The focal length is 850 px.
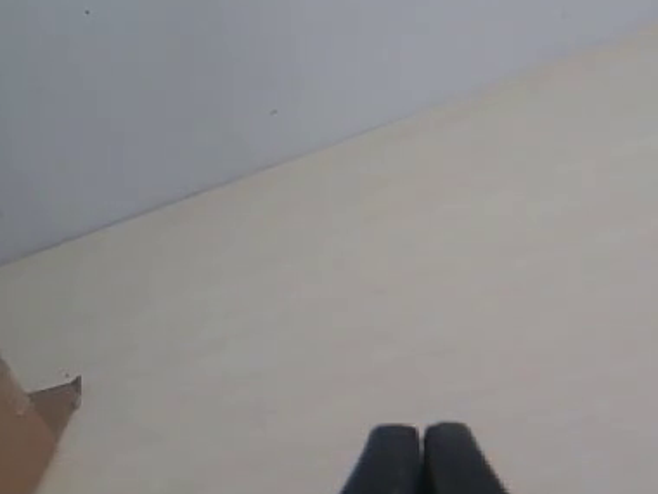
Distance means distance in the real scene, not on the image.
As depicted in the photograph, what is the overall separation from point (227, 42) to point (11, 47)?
0.152 meters

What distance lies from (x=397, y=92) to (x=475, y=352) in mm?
306

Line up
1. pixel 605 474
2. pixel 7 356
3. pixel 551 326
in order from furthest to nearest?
pixel 7 356, pixel 551 326, pixel 605 474

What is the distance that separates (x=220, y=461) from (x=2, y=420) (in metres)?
0.116

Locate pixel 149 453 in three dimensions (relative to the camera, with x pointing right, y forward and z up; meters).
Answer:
(-0.091, 0.449, -0.105)

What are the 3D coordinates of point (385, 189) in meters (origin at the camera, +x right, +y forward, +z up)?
(0.038, 0.579, 0.039)

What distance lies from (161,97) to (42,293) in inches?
6.68

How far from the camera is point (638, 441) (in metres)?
0.329

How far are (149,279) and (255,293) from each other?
0.107 metres

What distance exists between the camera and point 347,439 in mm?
397

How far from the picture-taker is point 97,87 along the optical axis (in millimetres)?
659

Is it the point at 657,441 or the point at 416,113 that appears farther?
the point at 416,113

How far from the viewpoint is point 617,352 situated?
0.371 metres

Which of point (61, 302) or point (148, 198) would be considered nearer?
point (61, 302)

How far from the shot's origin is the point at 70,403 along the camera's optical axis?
511 millimetres

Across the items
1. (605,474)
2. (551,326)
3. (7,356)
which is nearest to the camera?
(605,474)

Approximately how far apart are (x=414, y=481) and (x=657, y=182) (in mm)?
410

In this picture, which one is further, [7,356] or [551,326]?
[7,356]

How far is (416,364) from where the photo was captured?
420 mm

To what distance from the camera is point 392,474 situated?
9.8 centimetres

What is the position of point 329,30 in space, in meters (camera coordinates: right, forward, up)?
(0.001, 0.634, 0.160)

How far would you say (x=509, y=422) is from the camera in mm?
364

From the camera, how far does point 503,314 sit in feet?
1.392
